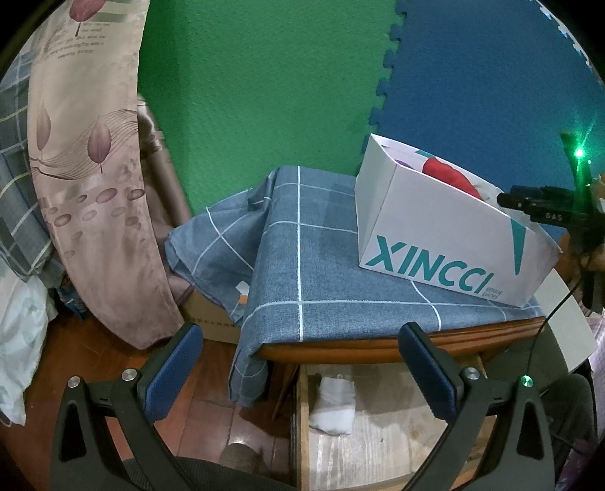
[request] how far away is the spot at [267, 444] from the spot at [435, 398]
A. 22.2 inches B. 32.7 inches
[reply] A. 22.2 inches
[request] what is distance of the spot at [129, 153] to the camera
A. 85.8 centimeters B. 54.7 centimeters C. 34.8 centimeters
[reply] C. 34.8 centimeters
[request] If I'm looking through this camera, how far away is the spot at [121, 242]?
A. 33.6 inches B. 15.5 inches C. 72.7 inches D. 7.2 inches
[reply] B. 15.5 inches
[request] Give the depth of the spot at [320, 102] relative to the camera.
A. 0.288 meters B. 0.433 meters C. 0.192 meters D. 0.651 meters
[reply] B. 0.433 meters
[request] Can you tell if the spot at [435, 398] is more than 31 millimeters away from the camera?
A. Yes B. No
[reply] A. Yes
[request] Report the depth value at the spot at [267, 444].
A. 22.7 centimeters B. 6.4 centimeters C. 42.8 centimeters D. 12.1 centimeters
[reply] C. 42.8 centimeters
